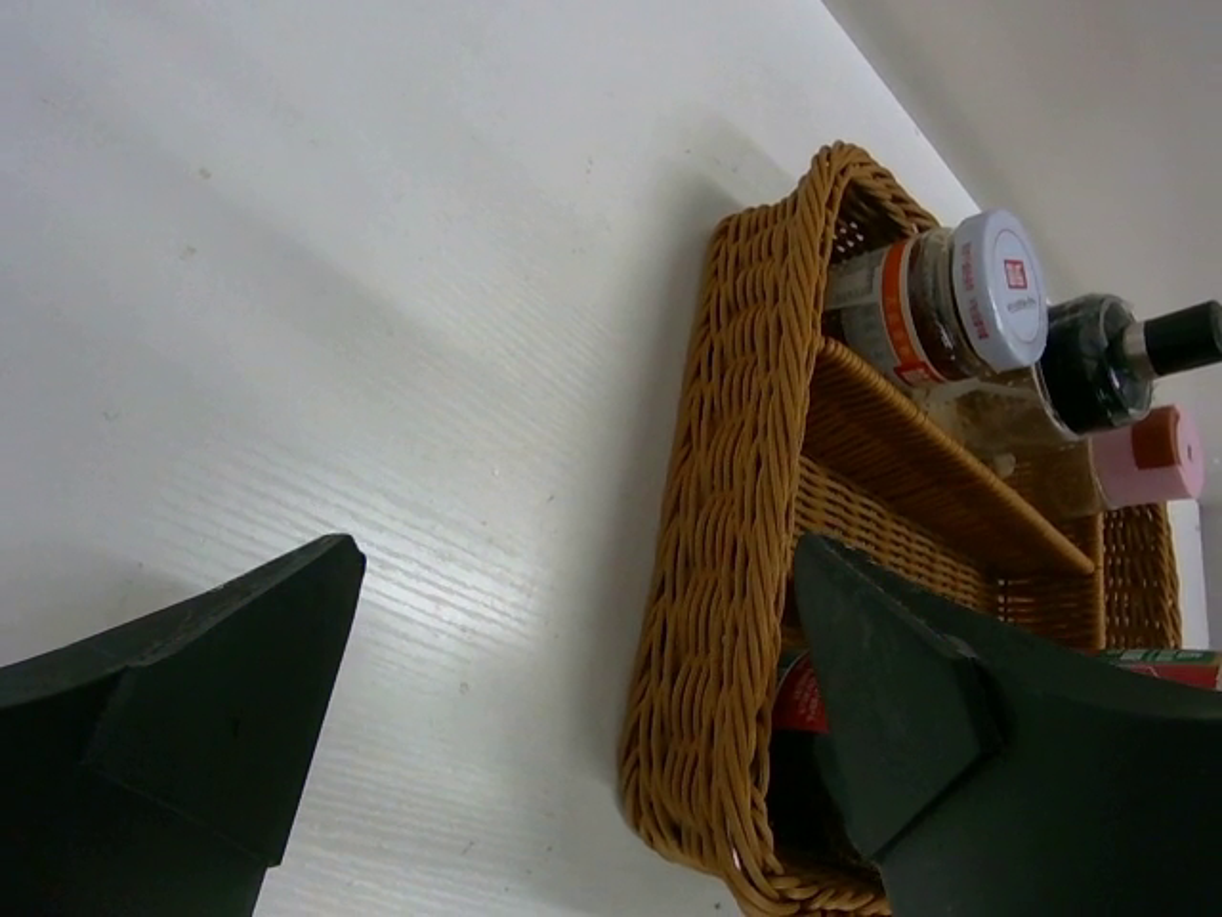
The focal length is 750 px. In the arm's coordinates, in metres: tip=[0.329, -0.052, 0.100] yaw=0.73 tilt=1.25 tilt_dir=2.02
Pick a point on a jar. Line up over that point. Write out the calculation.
Jar: at (940, 306)
Going straight down, the gripper lands at: (386, 589)
Offset right in the image ~ 0.167 m
Offset up in the image ~ 0.108 m
Image right, in the arm's axes = (cos(yaw), sin(yaw)) = (cos(0.73), sin(0.73)) = (0.745, 0.667)
Image up, in the arm's axes = (-sin(yaw), cos(yaw)) = (-0.667, 0.745)
Move = offset right * image right + offset up * image up = 0.167 * (0.745, 0.667) + 0.108 * (-0.667, 0.745) = (0.052, 0.192) m
Target = tip + move = (0.329, -0.052) + (0.052, 0.192) = (0.381, 0.140) m
Length of the move = sqrt(0.052**2 + 0.192**2) = 0.199 m
Lined up before moving (within 0.02 m)? 0.199 >= 0.02, so no
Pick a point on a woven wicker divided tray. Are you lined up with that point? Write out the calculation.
Woven wicker divided tray: at (795, 444)
Going straight down, the gripper lands at: (386, 589)
Offset right in the image ~ 0.105 m
Offset up in the image ~ 0.048 m
Image right, in the arm's axes = (cos(yaw), sin(yaw)) = (cos(0.73), sin(0.73)) = (0.745, 0.667)
Image up, in the arm's axes = (-sin(yaw), cos(yaw)) = (-0.667, 0.745)
Move = offset right * image right + offset up * image up = 0.105 * (0.745, 0.667) + 0.048 * (-0.667, 0.745) = (0.046, 0.106) m
Target = tip + move = (0.329, -0.052) + (0.046, 0.106) = (0.375, 0.054) m
Length of the move = sqrt(0.046**2 + 0.106**2) = 0.116 m
Lined up (within 0.02 m)? 0.116 >= 0.02, so no
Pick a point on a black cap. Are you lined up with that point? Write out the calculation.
Black cap: at (1180, 339)
Going straight down, the gripper lands at: (386, 589)
Offset right in the image ~ 0.256 m
Offset up in the image ~ 0.103 m
Image right, in the arm's axes = (cos(yaw), sin(yaw)) = (cos(0.73), sin(0.73)) = (0.745, 0.667)
Image up, in the arm's axes = (-sin(yaw), cos(yaw)) = (-0.667, 0.745)
Move = offset right * image right + offset up * image up = 0.256 * (0.745, 0.667) + 0.103 * (-0.667, 0.745) = (0.122, 0.247) m
Target = tip + move = (0.329, -0.052) + (0.122, 0.247) = (0.451, 0.195) m
Length of the move = sqrt(0.122**2 + 0.247**2) = 0.275 m
Lined up (within 0.02 m)? 0.275 >= 0.02, so no
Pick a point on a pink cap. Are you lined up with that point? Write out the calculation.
Pink cap: at (1152, 459)
Going straight down, the gripper lands at: (386, 589)
Offset right in the image ~ 0.318 m
Offset up in the image ~ 0.072 m
Image right, in the arm's axes = (cos(yaw), sin(yaw)) = (cos(0.73), sin(0.73)) = (0.745, 0.667)
Image up, in the arm's axes = (-sin(yaw), cos(yaw)) = (-0.667, 0.745)
Move = offset right * image right + offset up * image up = 0.318 * (0.745, 0.667) + 0.072 * (-0.667, 0.745) = (0.189, 0.266) m
Target = tip + move = (0.329, -0.052) + (0.189, 0.266) = (0.518, 0.214) m
Length of the move = sqrt(0.189**2 + 0.266**2) = 0.326 m
Lined up (within 0.02 m)? 0.326 >= 0.02, so no
